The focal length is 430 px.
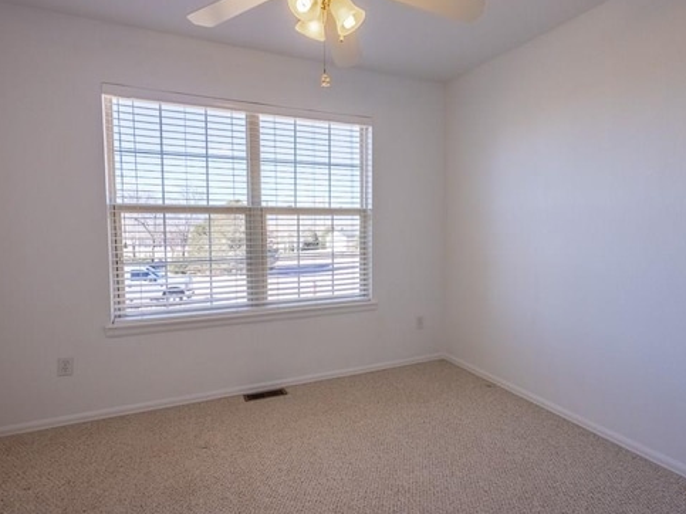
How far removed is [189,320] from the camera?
305cm

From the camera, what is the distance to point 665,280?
2.05m

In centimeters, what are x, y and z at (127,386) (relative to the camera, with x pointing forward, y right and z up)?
(293, -139, -85)

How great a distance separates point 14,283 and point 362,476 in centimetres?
226

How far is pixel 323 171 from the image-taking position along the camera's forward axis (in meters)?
3.40

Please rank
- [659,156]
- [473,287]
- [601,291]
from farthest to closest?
[473,287] → [601,291] → [659,156]

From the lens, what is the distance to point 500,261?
3.18 meters

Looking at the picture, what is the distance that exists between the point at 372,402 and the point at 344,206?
1.52m

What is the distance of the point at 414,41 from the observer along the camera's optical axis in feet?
9.30

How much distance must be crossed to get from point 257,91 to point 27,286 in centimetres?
188

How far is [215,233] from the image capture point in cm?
311

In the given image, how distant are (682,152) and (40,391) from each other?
3.78 m

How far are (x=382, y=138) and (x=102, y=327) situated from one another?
242cm

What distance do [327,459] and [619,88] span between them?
2.56m

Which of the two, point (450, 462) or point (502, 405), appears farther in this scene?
point (502, 405)

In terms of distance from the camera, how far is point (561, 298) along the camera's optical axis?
2674 millimetres

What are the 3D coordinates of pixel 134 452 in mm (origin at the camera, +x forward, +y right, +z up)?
(2438, -1121, -1058)

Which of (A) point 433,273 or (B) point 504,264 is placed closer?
(B) point 504,264

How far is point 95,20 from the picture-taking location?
8.84 ft

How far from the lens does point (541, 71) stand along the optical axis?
272cm

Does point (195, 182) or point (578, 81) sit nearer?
point (578, 81)

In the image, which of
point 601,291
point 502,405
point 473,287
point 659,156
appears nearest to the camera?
point 659,156

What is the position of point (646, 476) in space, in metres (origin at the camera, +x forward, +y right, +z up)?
(2.00, 1.49, -1.08)
